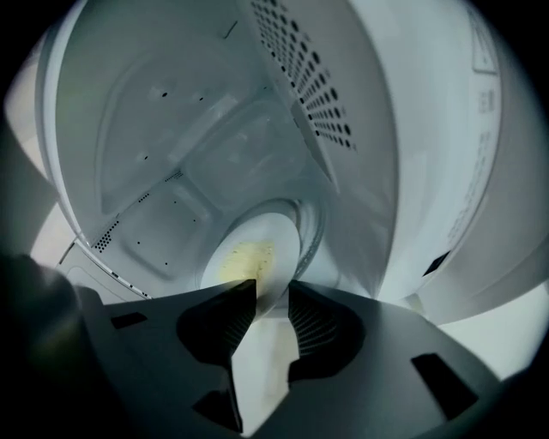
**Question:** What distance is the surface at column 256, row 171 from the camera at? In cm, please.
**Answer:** 27.7 cm

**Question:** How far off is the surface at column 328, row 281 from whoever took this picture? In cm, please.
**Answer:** 10.9 cm

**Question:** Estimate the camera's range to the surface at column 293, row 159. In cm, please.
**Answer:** 25.1 cm

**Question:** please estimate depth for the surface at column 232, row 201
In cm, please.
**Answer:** 33.1 cm

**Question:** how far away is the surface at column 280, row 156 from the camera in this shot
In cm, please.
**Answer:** 25.1 cm

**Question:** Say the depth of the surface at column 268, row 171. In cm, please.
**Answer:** 27.5 cm

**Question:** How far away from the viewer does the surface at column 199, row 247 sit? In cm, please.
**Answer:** 28.2 cm

